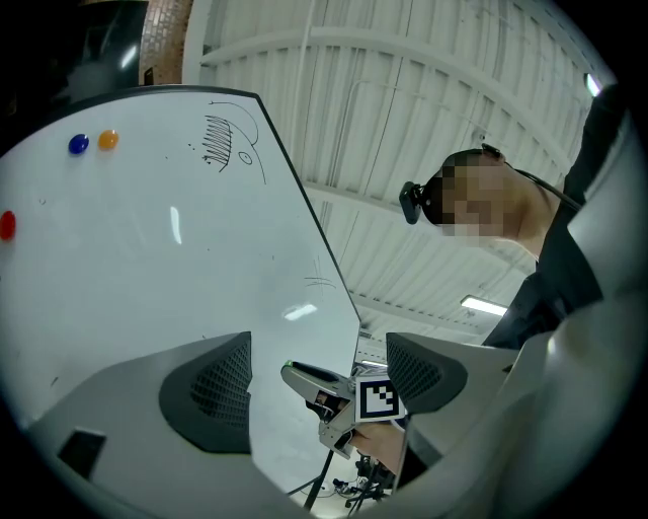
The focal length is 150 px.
- Distance, the point at column 352, row 169 to the point at column 371, row 288? (in feet)
- 6.1ft
- What's the distance from my viewpoint to the point at column 332, row 360? (in feet)
- 1.8ft
- the camera and the point at column 393, row 251 more than 10ft apart?
- no
- What distance separates the point at column 370, row 190 from the camera? (in feet)
- 4.9ft
- From the camera's point of view, is the point at column 321, row 136 more than 8ft away?
- no
